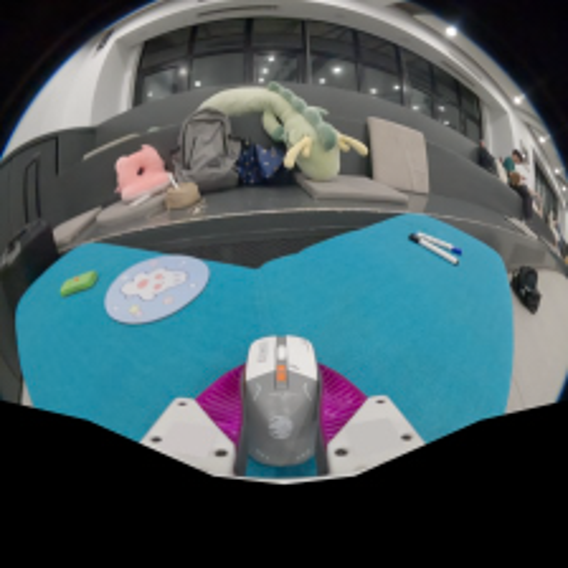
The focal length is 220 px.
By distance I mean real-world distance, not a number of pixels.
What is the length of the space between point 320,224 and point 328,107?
1377mm

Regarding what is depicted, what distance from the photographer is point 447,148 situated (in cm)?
157.0

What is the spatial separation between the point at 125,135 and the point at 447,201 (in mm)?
2477

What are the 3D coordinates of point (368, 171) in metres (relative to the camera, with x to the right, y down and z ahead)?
(0.532, -0.705, 1.197)

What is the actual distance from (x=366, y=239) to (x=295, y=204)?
1.087 feet

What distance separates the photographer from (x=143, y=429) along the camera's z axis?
0.455ft

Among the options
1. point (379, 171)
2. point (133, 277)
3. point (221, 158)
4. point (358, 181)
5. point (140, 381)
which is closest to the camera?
point (140, 381)

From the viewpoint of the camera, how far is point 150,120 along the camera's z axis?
110.4 centimetres

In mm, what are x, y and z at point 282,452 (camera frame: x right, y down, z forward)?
(-1, 104, 106)

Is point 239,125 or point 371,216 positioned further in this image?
point 239,125

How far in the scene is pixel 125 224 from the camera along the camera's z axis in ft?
2.166

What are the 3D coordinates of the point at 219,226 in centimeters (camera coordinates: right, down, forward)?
(-20.0, -17.4, 65.1)

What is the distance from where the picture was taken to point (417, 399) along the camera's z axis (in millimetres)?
170

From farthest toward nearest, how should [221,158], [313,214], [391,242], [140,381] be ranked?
[221,158]
[313,214]
[391,242]
[140,381]

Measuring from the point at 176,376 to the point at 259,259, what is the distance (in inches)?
21.95

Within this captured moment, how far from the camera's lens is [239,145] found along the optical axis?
0.903 metres

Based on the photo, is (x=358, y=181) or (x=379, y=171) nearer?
(x=358, y=181)

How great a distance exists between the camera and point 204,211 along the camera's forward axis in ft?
2.263

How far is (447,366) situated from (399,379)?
0.074m

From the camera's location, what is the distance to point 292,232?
2.300 ft

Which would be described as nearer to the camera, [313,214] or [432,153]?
[313,214]

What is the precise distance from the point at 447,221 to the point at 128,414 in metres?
1.159

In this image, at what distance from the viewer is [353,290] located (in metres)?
0.323
